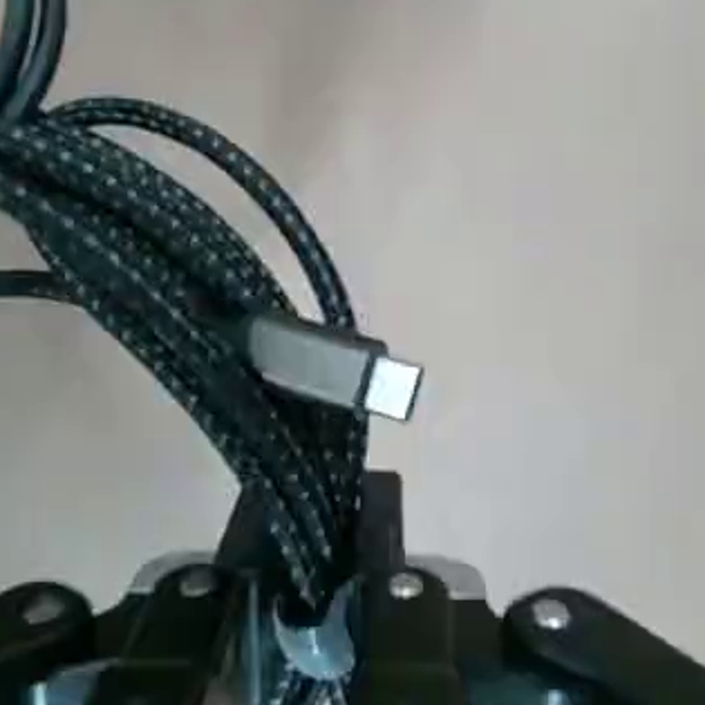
From the camera, how far is the silver-tipped plug at pixel [336, 359]?
12.0 centimetres
What would a ruler say the silver-tipped plug at pixel [336, 359] is, lengthwise?
2.5 centimetres
